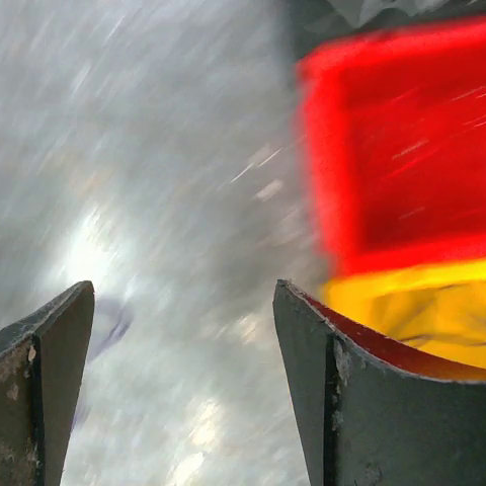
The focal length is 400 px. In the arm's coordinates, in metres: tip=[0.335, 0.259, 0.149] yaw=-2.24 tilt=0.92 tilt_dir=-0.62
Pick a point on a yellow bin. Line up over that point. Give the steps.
Yellow bin: pixel (450, 311)
Where the gripper would land: (196, 275)
Error right in the picture ~ 0.176 m
Error up in the picture ~ -0.026 m
Picture right, in the arm's axes = (cos(yaw), sin(yaw)) = (cos(-2.24), sin(-2.24)) = (-0.620, -0.784)
Picture up, in the arm's axes = (-sin(yaw), cos(yaw)) = (0.784, -0.620)
Move = error right * picture right + error up * picture up = 0.176 * (-0.620, -0.784) + (-0.026) * (0.784, -0.620) = (-0.130, -0.122) m
Target = tip + move = (0.335, 0.259) + (-0.130, -0.122) = (0.205, 0.137) m
Distance to move = sqrt((-0.130)**2 + (-0.122)**2) = 0.178 m
Lined up before moving (within 0.02 m)? 0.178 >= 0.02, so no
